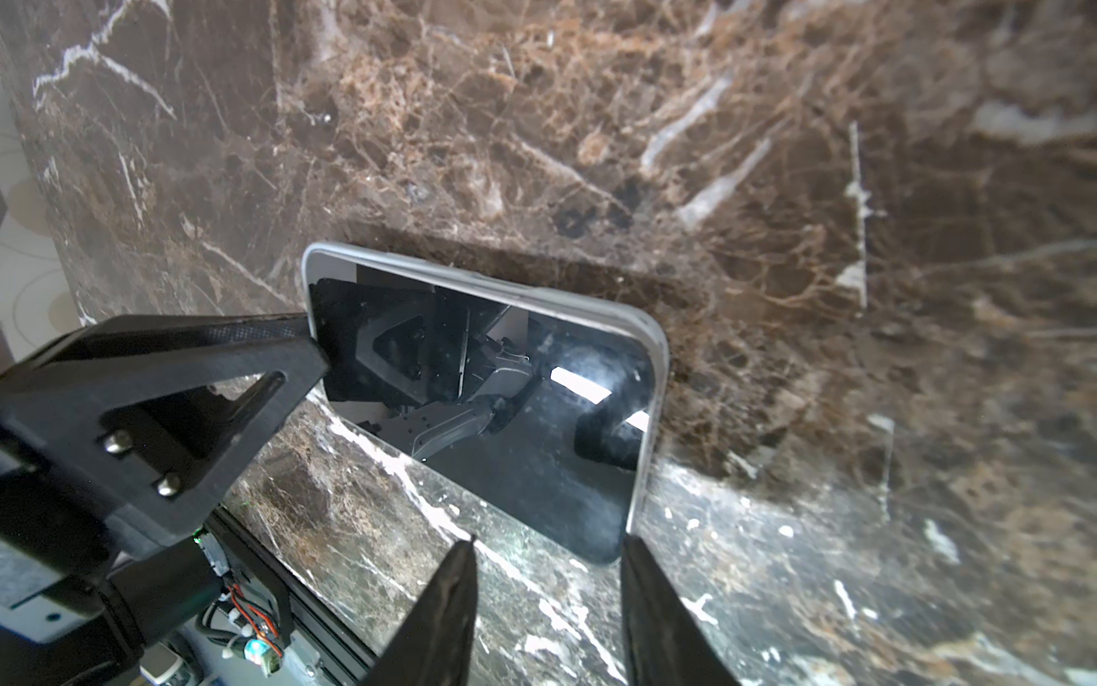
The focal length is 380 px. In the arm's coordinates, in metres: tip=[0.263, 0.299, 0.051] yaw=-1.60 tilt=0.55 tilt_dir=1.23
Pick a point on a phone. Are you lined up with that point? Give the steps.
Phone: at (508, 382)
Spot straight below the gripper: (591, 489)
Offset right in the image: about -0.029 m
Offset up in the image: about 0.028 m
Image right, in the arm's axes = (cos(yaw), sin(yaw)) = (cos(-1.60), sin(-1.60)) = (-0.029, -1.000)
Image up, in the arm's axes = (-sin(yaw), cos(yaw)) = (1.000, -0.029)
Move = offset right * image right + offset up * image up = -0.029 * (-0.029, -1.000) + 0.028 * (1.000, -0.029) = (0.029, 0.028) m
Goal = tip + move = (0.263, 0.299) + (0.029, 0.028) = (0.292, 0.327) m
Length of the move = sqrt(0.029^2 + 0.028^2) = 0.040 m
Lined up (within 0.02 m)? 0.040 >= 0.02, so no
